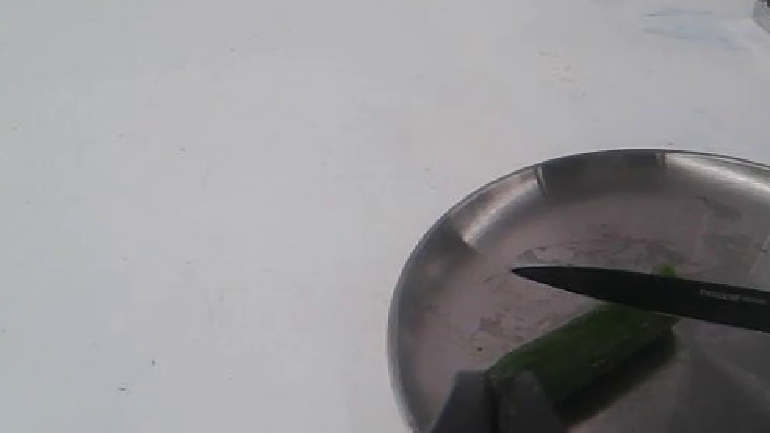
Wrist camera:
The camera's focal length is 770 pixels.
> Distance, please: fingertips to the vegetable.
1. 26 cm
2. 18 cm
2
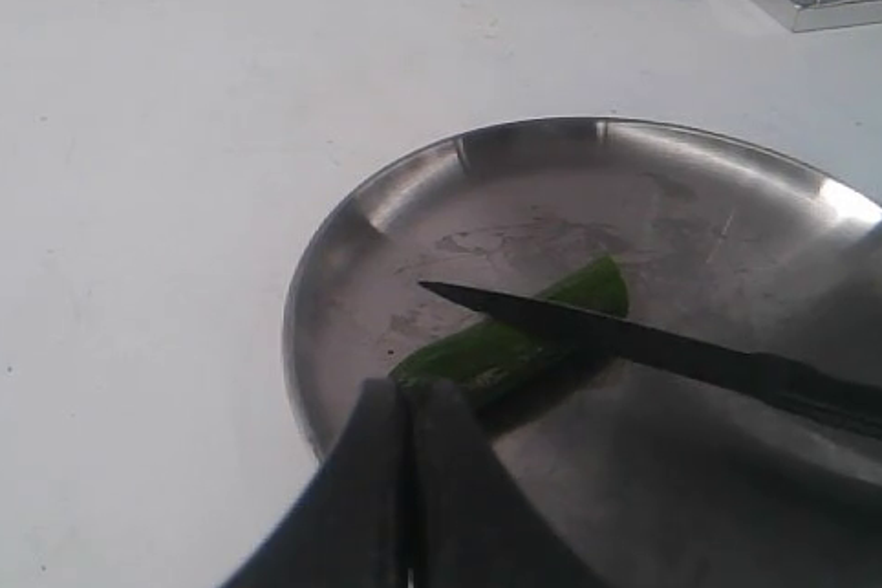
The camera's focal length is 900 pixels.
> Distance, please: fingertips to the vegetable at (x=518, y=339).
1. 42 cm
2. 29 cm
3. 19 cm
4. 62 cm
3
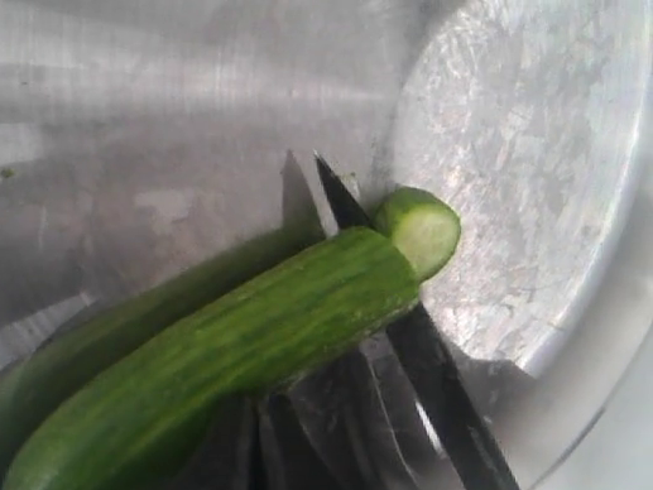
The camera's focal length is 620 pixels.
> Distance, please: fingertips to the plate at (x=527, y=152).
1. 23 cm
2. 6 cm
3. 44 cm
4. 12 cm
4
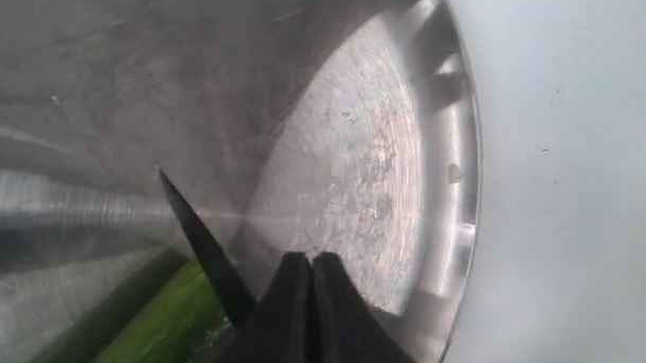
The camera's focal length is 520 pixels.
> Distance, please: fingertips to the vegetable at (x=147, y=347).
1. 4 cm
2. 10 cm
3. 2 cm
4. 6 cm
4
